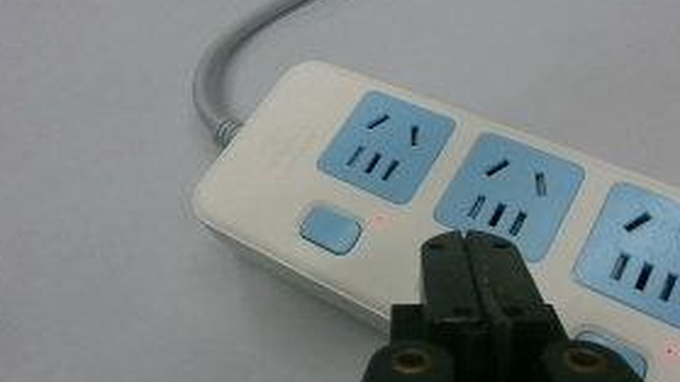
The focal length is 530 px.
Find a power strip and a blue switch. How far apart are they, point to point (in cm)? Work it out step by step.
Power strip: at (359, 169), depth ≈ 16.3 cm
Blue switch: at (330, 229), depth ≈ 15.6 cm
Offset across the image ≈ 2.0 cm
Depth offset = 16.3 - 15.6 = 0.7 cm
Total distance = √(offset across the image² + depth offset²) = √(2.0² + 0.7²) = 2.1 cm
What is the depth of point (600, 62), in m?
0.21
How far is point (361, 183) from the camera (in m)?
0.16
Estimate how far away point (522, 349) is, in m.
0.07
